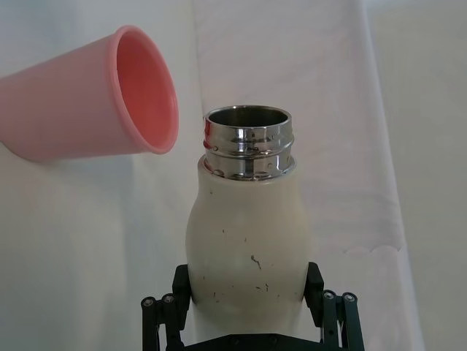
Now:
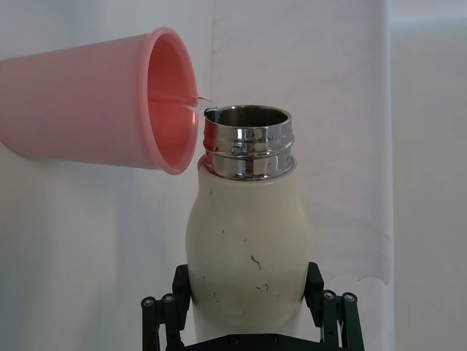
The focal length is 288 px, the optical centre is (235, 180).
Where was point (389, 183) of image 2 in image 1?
[386, 152]
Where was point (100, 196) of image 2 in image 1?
[104, 191]
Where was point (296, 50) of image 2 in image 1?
[276, 40]
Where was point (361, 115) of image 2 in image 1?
[348, 90]
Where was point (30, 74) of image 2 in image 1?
[23, 81]
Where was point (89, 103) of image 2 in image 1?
[72, 95]
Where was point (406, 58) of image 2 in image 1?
[387, 29]
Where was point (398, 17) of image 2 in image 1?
out of view
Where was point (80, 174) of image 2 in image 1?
[83, 172]
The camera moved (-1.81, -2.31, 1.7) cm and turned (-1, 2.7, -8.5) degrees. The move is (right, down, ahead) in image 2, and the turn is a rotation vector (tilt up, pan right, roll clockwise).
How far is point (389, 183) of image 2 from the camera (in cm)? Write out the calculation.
In image 1: (386, 152)
Lens distortion: small
Corrected for the turn = (386, 152) rotated by (1, -2.7, 8.5) degrees = (372, 169)
Shift in x = 372 − 389 = -17 px
Pixels from centre = 372 − 235 = 137 px
Depth = (focal length × move right − pixels from centre × move ahead) / shift = (288 × (-1.81) − 137 × 1.7) / (-17) = (-521.28 − 232.9) / (-17) = -754.18 / (-17) = 44.4 cm
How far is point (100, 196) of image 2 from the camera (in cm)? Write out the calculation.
In image 1: (104, 191)
Lens distortion: small
Corrected for the turn = (104, 191) rotated by (1, -2.7, 8.5) degrees = (87, 165)
Shift in y = 165 − 196 = -31 px
Pixels from centre = 165 − 180 = -15 px
Depth = (focal length × move down − pixels from centre × move ahead) / shift = (288 × (-2.31) − (-15) × 1.7) / (-31) = (-665.28 − (-25.5)) / (-31) = -639.78 / (-31) = 20.6 cm
